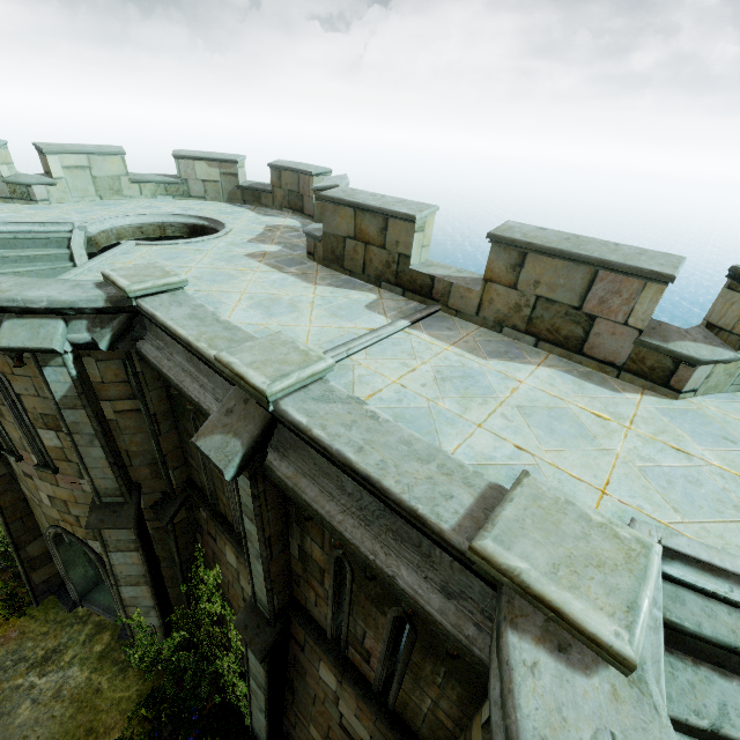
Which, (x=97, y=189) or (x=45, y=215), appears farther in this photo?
(x=97, y=189)

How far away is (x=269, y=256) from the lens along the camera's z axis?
848 centimetres

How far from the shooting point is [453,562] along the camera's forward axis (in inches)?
118

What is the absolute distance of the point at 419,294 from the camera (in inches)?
265

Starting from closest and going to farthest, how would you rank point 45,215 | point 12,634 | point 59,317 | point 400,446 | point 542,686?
point 542,686
point 400,446
point 59,317
point 45,215
point 12,634

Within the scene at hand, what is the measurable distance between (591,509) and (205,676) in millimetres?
11747

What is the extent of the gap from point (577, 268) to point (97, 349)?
25.1 feet

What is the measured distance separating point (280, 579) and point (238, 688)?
6.10 meters

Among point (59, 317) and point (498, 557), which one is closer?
point (498, 557)

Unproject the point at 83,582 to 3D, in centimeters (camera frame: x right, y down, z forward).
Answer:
(-860, 638, 1112)

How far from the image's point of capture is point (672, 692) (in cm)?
251

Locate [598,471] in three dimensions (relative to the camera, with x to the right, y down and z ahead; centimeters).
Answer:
(219, 97, 355)

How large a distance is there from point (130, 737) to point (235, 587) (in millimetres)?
4815

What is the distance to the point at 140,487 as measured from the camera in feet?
26.9

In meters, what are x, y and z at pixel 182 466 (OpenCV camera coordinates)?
(-4.11, 2.11, 8.09)

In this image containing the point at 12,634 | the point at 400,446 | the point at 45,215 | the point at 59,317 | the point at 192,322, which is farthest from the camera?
the point at 12,634

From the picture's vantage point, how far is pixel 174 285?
587 centimetres

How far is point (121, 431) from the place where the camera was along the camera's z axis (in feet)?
24.3

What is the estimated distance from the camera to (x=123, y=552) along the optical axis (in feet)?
27.7

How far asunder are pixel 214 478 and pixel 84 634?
854 cm

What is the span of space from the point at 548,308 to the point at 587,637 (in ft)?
14.0

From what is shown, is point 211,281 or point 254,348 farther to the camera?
point 211,281

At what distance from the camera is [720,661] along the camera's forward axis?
8.59 ft
